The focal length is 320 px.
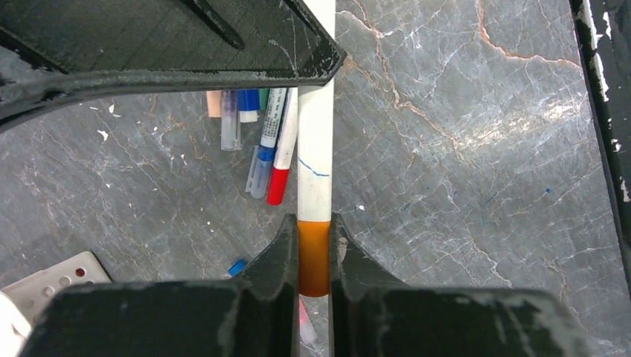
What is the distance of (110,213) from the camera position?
0.968 feet

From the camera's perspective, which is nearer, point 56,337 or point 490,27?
point 56,337

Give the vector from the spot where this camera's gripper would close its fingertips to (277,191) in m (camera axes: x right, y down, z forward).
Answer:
(-0.031, -0.009, 0.099)

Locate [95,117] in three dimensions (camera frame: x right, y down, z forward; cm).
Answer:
(-19.1, -5.3, 27.1)

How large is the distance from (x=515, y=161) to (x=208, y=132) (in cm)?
22.6

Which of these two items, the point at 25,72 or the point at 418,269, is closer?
the point at 25,72

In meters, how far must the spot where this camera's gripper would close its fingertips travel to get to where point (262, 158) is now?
0.106

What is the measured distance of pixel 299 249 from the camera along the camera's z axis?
9.9cm

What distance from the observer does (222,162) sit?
0.850 feet

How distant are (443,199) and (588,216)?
0.096m

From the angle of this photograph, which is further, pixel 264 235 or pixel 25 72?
pixel 264 235

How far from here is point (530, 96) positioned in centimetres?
20.5

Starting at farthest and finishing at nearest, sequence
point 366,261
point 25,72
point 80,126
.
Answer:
point 80,126, point 366,261, point 25,72

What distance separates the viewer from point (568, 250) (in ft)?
0.742

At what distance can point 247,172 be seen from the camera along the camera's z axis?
0.258 meters

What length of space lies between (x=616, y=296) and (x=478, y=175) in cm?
13.3

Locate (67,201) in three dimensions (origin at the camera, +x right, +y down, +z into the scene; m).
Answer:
(-0.239, 0.021, 0.301)

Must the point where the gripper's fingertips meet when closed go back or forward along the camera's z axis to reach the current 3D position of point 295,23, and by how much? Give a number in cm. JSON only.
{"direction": "back", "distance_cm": 5.1}

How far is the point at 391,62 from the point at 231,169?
0.146 m

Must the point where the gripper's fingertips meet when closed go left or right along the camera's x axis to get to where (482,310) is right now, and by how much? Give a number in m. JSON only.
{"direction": "right", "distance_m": 0.019}

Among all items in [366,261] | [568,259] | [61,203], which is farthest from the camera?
[61,203]

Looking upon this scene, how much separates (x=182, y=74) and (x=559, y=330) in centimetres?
8.9

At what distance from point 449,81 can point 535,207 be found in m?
0.107

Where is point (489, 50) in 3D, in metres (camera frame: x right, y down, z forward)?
(0.108, -0.082, 0.203)

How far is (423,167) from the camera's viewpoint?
0.230 meters

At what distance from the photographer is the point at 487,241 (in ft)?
0.771

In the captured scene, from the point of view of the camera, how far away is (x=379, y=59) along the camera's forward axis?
21.7 centimetres
